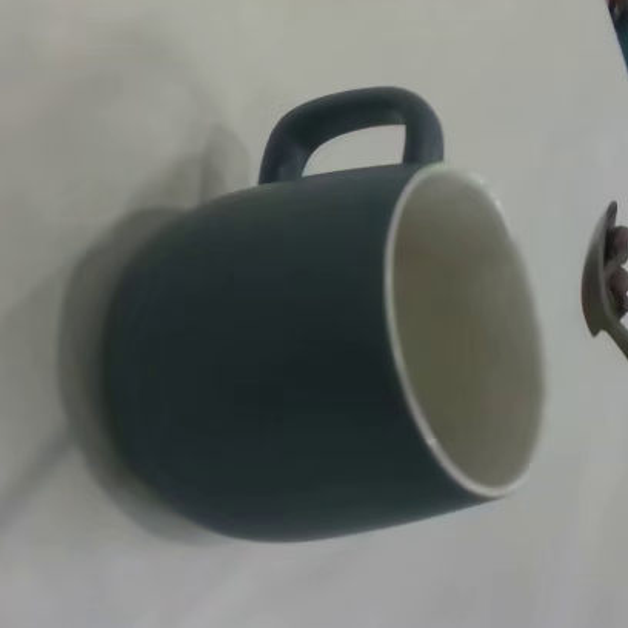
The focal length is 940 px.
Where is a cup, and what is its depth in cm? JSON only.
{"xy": [257, 387], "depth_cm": 20.2}
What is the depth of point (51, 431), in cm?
22.2
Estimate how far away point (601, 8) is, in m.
0.659
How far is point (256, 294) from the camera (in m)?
0.202
